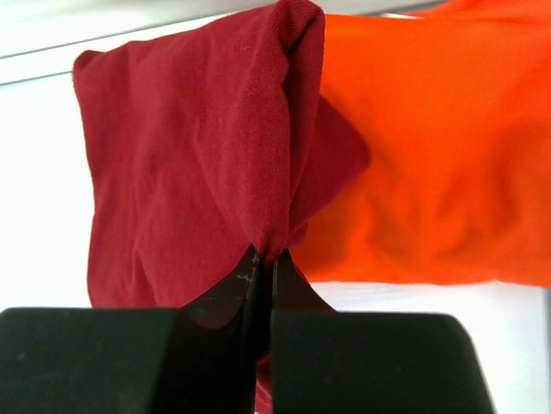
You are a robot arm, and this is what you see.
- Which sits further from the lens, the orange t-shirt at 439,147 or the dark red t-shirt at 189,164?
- the orange t-shirt
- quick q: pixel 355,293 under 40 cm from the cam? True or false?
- true
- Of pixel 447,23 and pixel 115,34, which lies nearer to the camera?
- pixel 447,23
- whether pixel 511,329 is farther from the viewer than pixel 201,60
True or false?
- true
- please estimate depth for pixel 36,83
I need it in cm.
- ~28 cm
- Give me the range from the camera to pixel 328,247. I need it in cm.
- ~23 cm
